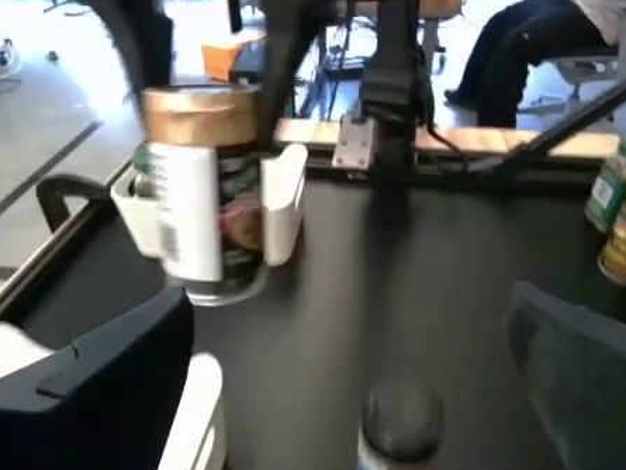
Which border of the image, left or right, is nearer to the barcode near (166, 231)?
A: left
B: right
A
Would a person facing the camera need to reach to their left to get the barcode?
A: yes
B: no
B
